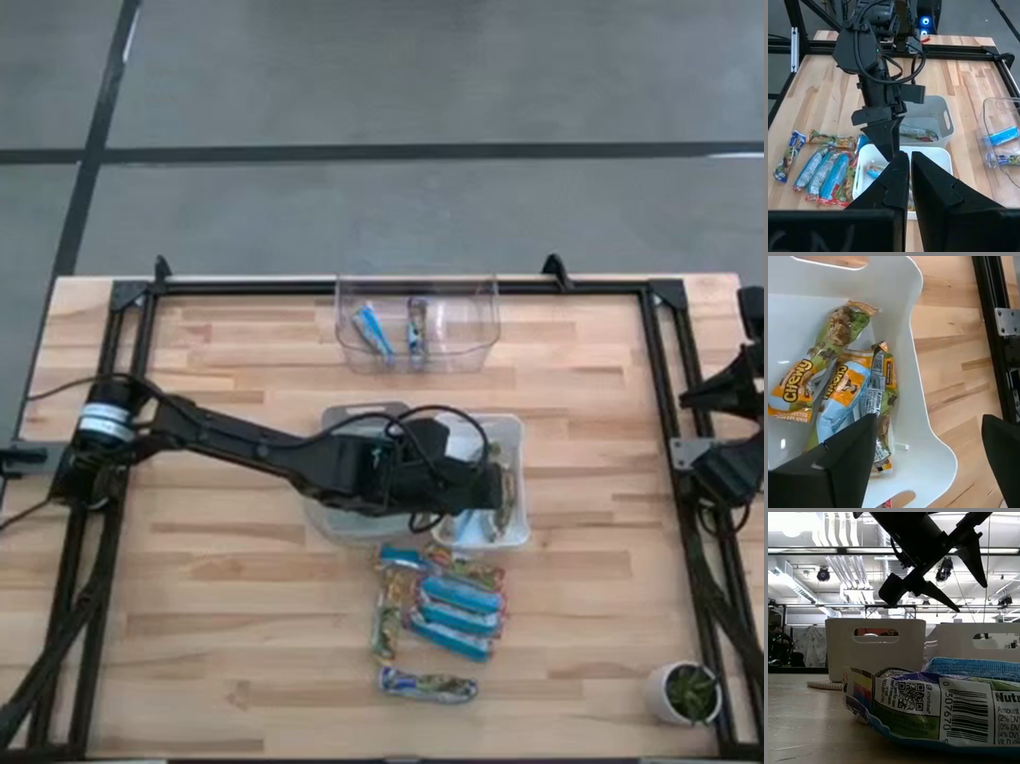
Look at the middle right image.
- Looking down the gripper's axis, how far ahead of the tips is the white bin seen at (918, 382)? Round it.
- 0.10 m
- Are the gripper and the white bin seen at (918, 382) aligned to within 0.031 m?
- yes
